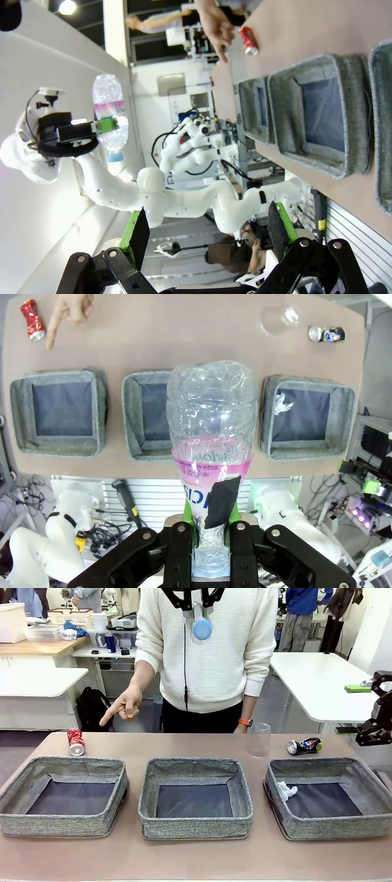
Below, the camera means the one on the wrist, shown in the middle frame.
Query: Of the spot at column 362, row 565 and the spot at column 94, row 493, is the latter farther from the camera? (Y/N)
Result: N.
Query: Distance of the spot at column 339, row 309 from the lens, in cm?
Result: 51.3
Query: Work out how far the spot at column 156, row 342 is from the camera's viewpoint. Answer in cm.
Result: 52.3
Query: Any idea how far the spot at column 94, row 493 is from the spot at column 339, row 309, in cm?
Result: 111.6
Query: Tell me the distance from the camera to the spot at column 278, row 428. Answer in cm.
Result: 62.9
